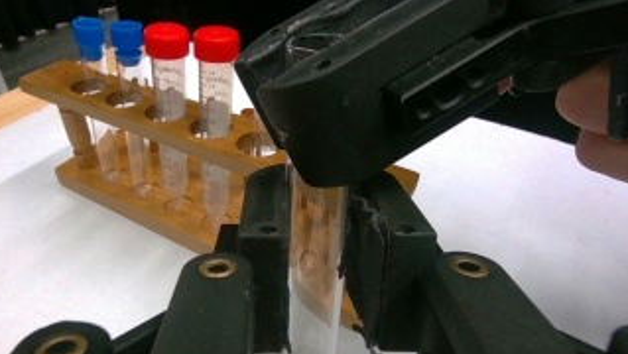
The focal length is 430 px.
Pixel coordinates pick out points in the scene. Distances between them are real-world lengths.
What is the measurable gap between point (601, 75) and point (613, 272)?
19.9 centimetres

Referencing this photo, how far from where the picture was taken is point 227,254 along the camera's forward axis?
0.072 m

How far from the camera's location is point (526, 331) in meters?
0.059

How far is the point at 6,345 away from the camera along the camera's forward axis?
20.3 cm

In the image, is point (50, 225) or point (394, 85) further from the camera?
point (50, 225)

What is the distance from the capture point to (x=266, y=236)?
75 mm

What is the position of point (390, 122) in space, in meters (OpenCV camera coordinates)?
(0.013, -0.009, 0.075)

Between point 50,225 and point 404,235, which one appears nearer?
point 404,235

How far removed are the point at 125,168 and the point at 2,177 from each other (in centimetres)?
9.8

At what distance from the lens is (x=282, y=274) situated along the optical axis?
0.256 feet

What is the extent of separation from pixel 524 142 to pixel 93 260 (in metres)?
0.353

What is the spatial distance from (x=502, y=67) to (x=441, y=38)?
0.045ft

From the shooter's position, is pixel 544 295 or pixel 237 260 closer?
pixel 237 260

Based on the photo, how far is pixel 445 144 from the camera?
373 mm

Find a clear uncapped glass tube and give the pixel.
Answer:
(312, 276)

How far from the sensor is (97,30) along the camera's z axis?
225 mm

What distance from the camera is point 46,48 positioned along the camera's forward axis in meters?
1.926

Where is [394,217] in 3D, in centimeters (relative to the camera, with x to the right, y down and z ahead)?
(1.5, 0.7, 8.0)
